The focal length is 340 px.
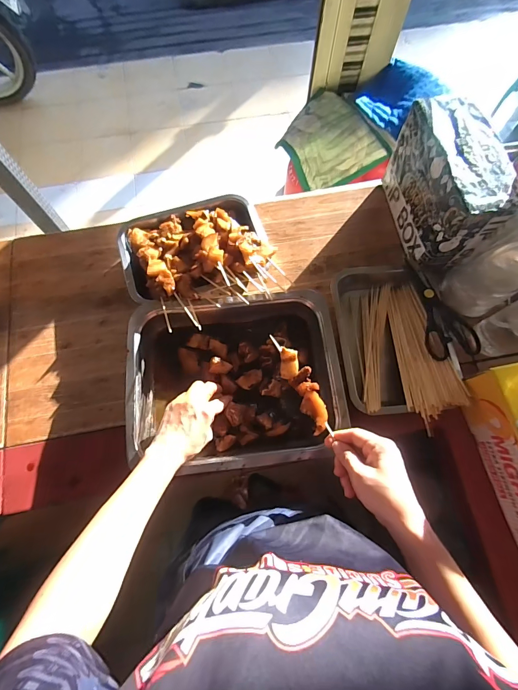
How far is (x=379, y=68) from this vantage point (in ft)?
4.26

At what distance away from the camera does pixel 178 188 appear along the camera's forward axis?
1945 mm

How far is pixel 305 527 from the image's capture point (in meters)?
0.34

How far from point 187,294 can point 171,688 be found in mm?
476

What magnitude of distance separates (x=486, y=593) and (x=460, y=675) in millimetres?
439

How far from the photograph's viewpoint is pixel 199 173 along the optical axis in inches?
78.81

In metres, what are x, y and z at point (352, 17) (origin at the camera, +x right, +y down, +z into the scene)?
(0.312, -1.091, 1.130)

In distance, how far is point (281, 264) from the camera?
66.6cm

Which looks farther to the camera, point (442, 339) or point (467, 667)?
point (442, 339)

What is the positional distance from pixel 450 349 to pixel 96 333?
61.8 cm

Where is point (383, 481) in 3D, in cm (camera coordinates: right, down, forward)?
(13.5, 14.7, 36.6)

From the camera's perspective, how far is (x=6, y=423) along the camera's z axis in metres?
0.56

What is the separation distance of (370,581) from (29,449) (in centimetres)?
54.0

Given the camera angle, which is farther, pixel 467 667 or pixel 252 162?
pixel 252 162

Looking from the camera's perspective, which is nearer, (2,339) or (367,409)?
(367,409)

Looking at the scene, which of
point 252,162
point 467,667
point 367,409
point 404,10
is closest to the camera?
point 467,667

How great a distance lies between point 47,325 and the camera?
61.6 cm

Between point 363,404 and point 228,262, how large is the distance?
32.1cm

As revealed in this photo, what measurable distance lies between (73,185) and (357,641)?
229.4cm

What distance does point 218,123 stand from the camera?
7.170 feet

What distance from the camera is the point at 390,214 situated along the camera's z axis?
2.359 feet

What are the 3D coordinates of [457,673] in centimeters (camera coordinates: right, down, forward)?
(11.6, 19.1, 19.7)

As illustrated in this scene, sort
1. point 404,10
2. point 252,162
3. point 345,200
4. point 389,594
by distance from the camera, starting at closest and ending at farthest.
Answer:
point 389,594 < point 345,200 < point 404,10 < point 252,162
